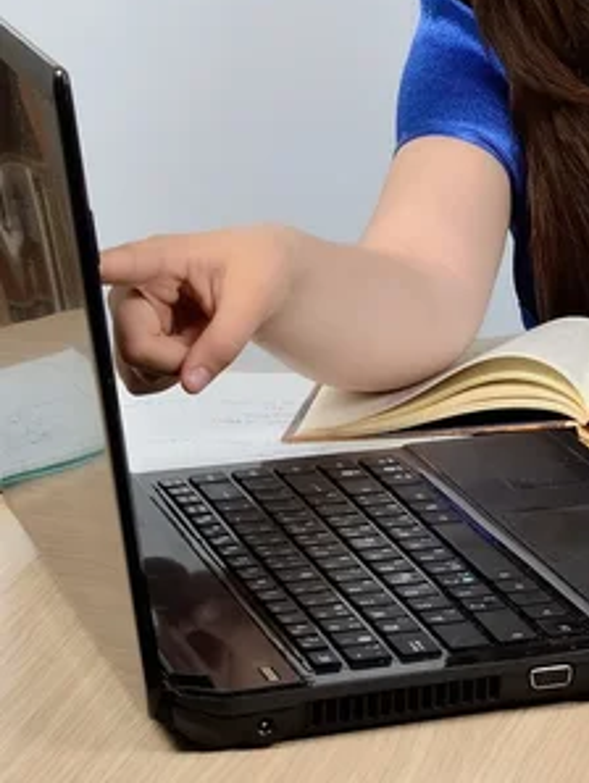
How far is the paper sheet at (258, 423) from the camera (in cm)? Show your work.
Opposite edges: (134, 472), (385, 441)
True size: about 12.4 cm
Size in pixels = sqrt((385 - 134)^2 + (472 - 441)^2) = 253 px
Focal length: about 4190 px
Depth = focal length * true size / size in pixels = 4190 * 12.4 / 253 = 205.4 cm
